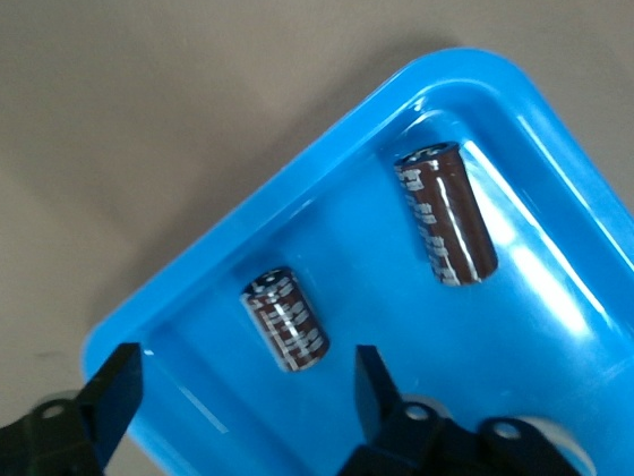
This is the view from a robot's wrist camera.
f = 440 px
From where the fingers are now, what move reaches the dark cylindrical capacitor at column 431, row 175? Give all three directions. In meters, please.

It needs 0.078 m to the right, 0.074 m up and 0.033 m forward.

